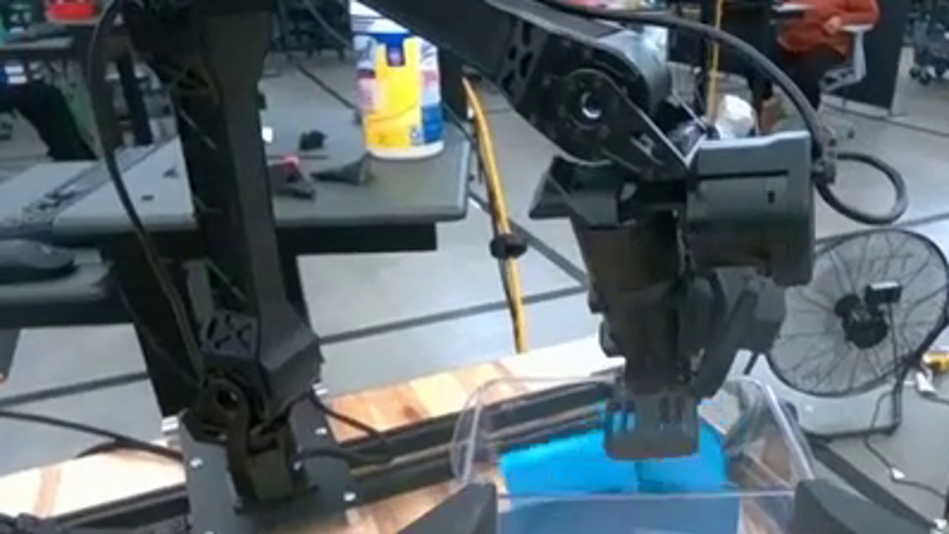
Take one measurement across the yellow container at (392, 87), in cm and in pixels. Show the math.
Real size ≈ 11.0 cm
Opposite edges: (356, 82), (439, 76)
Size in pixels = sqrt((439 - 356)^2 + (82 - 76)^2) = 83 px
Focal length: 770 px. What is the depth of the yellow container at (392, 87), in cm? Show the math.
Depth = focal length * real size / size in pixels = 770 * 11.0 / 83 = 102.0 cm
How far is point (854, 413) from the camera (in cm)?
232.8
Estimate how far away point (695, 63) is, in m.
4.842
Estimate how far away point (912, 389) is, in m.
2.473
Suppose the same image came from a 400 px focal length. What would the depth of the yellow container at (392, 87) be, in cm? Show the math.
Depth = focal length * real size / size in pixels = 400 * 11.0 / 83 = 53.0 cm
